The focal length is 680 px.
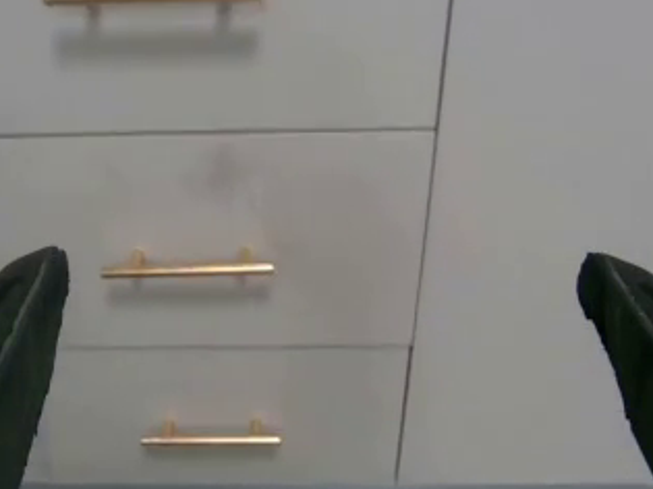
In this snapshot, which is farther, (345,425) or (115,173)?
(345,425)

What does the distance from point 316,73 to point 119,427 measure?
455 millimetres

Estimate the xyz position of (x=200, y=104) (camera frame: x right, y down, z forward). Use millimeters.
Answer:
(-96, -105, 512)

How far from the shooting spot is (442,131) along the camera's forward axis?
20.72 inches

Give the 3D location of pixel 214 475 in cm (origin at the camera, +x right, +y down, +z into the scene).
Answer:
(-13.3, 27.4, 78.2)

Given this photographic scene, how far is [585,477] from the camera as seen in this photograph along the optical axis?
0.77m

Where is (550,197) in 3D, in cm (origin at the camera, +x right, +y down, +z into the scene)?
(17.8, -3.7, 56.1)

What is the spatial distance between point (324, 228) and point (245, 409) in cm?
24.2

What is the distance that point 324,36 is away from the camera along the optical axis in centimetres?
48.3

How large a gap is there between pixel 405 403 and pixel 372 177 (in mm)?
268

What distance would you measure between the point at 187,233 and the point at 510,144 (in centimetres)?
27.1

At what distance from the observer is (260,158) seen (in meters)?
0.54

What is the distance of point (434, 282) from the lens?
60.9cm

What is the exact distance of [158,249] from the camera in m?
0.59

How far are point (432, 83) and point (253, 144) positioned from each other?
0.14 m

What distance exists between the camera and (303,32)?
1.579 ft

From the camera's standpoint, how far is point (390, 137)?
52.8 centimetres

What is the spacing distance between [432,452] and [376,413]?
89 millimetres

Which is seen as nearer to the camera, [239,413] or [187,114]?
[187,114]

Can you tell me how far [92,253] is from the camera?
0.59 metres

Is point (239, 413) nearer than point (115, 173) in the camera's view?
No
